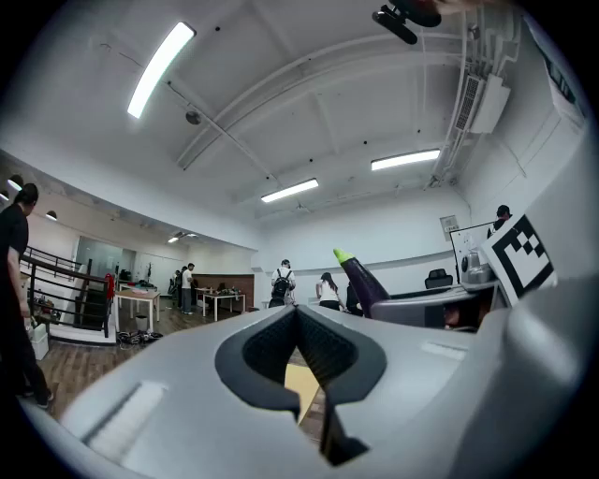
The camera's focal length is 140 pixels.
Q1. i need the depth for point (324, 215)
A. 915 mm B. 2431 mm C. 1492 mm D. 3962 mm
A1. D

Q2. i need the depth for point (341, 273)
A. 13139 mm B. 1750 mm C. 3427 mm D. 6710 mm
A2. C

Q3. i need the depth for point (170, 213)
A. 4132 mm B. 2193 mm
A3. B

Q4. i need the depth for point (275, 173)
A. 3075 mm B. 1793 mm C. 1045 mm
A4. A

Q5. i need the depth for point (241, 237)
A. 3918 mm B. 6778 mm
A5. A

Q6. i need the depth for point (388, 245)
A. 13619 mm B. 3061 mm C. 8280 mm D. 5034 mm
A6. B

